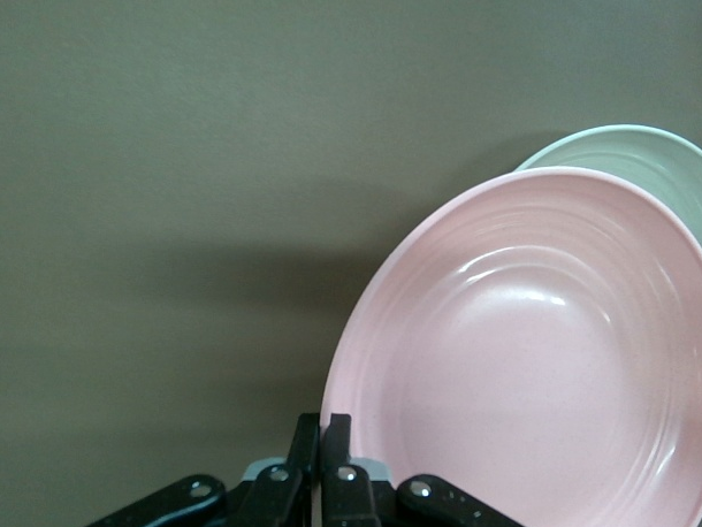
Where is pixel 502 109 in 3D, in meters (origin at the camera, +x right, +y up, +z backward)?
(0.086, 0.087, -0.254)

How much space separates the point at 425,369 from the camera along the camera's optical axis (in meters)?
0.175

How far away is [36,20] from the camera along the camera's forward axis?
20.8cm

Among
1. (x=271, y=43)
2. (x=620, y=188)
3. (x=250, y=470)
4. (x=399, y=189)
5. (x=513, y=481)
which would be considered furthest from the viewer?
(x=399, y=189)

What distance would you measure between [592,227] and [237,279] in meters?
0.174

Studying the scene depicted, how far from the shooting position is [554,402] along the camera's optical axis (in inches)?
7.54

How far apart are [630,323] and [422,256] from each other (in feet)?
0.355

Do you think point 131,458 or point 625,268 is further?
point 131,458

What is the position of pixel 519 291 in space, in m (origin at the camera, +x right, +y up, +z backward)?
(0.069, -0.012, -0.183)

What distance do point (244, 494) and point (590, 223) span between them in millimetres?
158

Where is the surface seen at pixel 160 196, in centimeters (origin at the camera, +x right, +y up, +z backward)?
(-9.9, 3.5, -23.1)

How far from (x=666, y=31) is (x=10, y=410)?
0.426 meters

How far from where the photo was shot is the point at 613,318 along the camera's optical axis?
0.194 m

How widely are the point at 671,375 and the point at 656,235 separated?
0.227 feet

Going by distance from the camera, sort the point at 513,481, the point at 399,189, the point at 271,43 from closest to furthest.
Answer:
the point at 513,481 < the point at 271,43 < the point at 399,189

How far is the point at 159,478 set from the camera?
0.845 ft

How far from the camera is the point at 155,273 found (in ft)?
0.779

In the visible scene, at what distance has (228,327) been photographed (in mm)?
249

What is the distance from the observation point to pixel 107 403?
0.245 meters

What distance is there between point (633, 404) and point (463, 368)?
0.089m

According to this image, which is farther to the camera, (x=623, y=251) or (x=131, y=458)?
(x=131, y=458)

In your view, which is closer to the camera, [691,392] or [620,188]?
[620,188]

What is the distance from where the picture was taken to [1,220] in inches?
8.67
